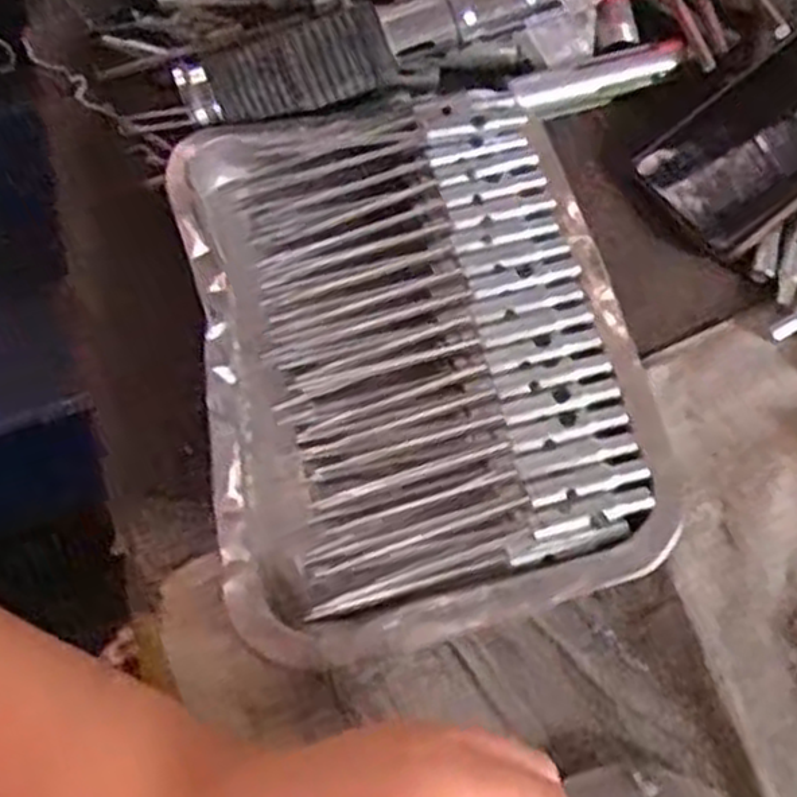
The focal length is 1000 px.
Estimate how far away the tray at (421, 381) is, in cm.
44.9
